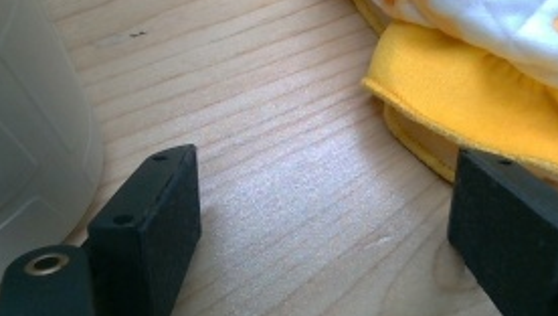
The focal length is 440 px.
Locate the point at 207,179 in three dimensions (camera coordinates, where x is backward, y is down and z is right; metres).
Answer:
(-0.115, 0.006, -0.019)

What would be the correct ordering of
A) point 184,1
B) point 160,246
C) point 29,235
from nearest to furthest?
point 160,246 → point 29,235 → point 184,1

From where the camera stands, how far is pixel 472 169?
85 mm

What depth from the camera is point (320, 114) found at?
124mm

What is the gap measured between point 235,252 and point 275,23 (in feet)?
0.25

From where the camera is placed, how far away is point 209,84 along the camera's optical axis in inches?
5.08

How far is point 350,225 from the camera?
0.11 m

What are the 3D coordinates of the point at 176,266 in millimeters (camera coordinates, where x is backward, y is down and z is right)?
(-80, 20, -18)

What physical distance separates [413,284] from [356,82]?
0.06 metres

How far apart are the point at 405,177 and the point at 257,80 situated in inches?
1.99

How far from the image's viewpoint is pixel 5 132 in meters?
0.07

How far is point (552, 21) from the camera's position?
0.10 metres

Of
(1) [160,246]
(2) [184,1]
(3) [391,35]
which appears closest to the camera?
(1) [160,246]

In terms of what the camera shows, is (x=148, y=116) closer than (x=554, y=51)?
No

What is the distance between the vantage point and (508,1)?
0.317ft

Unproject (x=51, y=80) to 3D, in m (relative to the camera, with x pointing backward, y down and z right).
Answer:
(-0.084, -0.015, -0.044)

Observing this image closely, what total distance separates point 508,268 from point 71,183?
9.0 cm

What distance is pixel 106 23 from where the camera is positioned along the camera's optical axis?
0.14 meters

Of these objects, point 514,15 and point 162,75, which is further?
point 162,75

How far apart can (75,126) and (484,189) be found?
3.36 inches

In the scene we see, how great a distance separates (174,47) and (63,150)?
5.6 cm

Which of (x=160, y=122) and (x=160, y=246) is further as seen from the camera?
(x=160, y=122)

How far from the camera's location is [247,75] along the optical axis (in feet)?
0.43
